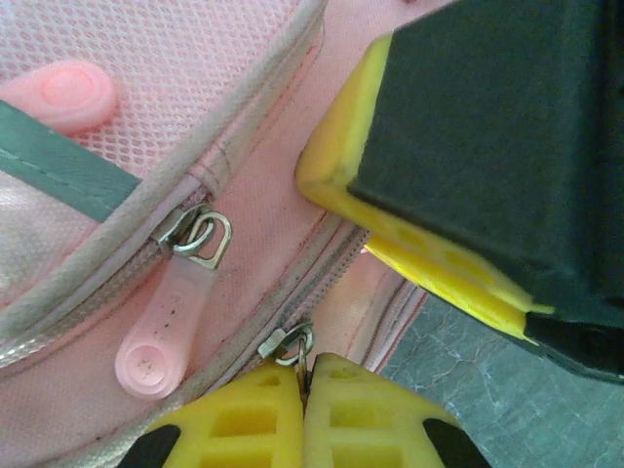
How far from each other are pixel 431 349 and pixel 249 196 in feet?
0.448

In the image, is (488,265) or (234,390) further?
(234,390)

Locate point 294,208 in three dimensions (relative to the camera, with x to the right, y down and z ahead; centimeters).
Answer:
(-0.3, -0.6, 9.2)

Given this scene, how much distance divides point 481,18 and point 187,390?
94mm

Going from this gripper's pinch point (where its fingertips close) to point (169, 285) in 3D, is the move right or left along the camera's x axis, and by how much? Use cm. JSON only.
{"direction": "left", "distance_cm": 3.0}

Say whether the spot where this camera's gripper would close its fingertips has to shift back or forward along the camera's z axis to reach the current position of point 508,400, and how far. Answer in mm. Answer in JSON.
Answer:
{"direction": "forward", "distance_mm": 94}

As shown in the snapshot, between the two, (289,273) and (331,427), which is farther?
(289,273)

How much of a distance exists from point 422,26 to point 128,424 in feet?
0.337

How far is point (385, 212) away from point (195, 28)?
5.2 centimetres

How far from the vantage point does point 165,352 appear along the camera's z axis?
0.078 m

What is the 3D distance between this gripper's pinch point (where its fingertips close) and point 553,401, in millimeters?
167

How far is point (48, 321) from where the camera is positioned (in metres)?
0.070

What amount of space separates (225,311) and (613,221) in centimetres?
7.1

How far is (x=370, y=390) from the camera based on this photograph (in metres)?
0.073

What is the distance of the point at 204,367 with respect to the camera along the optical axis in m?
0.087

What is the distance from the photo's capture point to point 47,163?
6.7 cm

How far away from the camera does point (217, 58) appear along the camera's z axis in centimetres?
7.5

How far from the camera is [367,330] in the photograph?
0.399 feet

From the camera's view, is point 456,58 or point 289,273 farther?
point 289,273

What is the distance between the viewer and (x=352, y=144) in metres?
0.069

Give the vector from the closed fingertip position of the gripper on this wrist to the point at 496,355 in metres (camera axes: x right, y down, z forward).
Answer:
(0.094, 0.026, 0.097)

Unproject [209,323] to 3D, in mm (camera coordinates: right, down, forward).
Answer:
(-22, 20, 85)

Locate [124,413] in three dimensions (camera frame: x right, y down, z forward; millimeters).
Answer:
(-41, 40, 85)

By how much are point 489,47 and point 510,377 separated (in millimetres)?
178

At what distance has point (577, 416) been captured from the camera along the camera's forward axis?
0.195 meters
